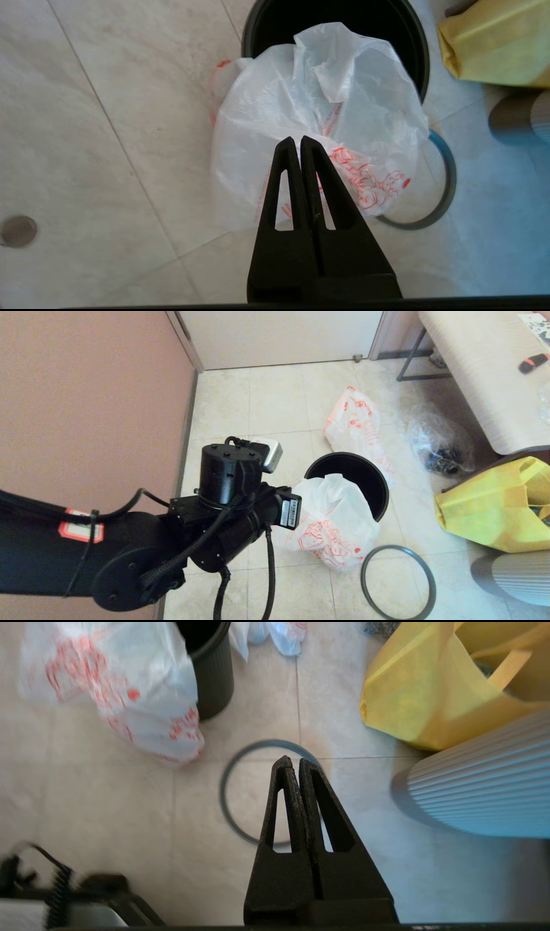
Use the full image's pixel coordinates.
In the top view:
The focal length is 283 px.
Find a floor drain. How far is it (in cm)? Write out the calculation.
Position in the image: (17, 230)
Edges: (18, 214), (18, 248)
Span in pixels = 248 − 214 = 34 px
Real span ≈ 6.0 cm
Distance = focal length × real span ÷ span in pixels = 283 × 6.0 ÷ 34 = 49.9 cm
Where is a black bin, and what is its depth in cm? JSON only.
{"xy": [423, 55], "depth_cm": 38.1}
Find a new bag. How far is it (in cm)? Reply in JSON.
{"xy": [301, 98], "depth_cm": 27.6}
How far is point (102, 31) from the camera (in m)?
0.543
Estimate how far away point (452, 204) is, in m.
0.705
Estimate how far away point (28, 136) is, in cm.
50.9
